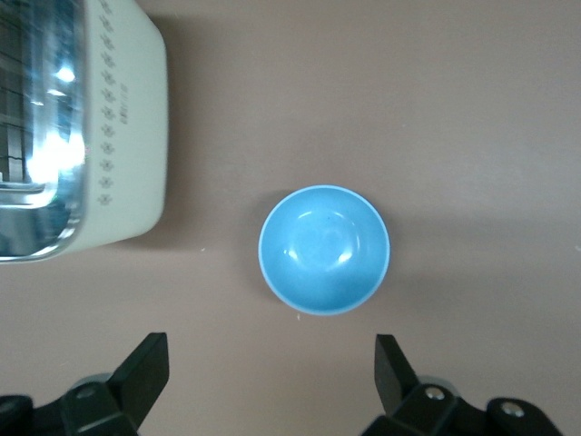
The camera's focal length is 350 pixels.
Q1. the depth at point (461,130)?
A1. About 0.404 meters.

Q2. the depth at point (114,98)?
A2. About 0.272 meters.

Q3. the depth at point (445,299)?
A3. About 0.419 meters.

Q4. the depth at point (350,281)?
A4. About 0.389 meters.

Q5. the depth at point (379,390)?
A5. About 0.142 meters.

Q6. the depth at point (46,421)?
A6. About 0.101 meters.

